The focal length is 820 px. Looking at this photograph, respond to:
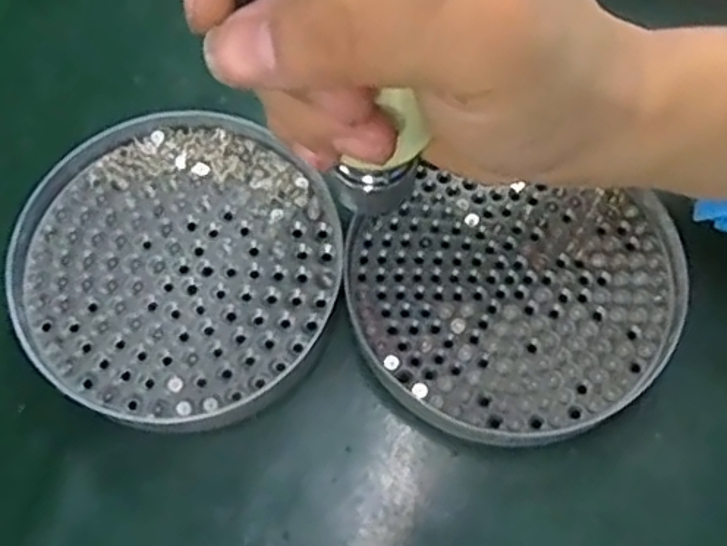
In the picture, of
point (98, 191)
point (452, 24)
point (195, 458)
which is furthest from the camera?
point (98, 191)

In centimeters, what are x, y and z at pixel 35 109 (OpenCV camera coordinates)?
(-13.0, -6.4, 32.7)

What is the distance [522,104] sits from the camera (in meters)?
0.186

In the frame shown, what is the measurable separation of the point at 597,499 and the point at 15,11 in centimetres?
30.3

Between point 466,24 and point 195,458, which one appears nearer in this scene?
point 466,24

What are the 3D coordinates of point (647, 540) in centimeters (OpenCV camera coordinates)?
(9.3, 8.8, 26.9)

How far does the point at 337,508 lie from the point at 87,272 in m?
0.122

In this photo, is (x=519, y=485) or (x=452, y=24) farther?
(x=519, y=485)

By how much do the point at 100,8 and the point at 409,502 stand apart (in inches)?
9.30

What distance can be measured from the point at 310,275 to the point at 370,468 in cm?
7.1

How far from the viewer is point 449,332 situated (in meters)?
0.286

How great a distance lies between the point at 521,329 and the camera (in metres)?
0.286

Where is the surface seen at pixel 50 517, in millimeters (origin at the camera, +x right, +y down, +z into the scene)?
(-105, 82, 274)

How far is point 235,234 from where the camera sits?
0.987ft

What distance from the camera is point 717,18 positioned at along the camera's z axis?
355 millimetres

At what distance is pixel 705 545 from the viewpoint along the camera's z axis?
0.875ft

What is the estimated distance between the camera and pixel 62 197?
0.306 m

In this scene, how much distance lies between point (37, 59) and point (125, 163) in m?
0.070

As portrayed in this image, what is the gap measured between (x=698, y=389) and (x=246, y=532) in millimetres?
162

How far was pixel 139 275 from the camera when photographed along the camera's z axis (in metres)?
0.294

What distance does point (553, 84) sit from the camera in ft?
0.615

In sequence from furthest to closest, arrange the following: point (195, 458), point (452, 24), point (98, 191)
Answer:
point (98, 191)
point (195, 458)
point (452, 24)
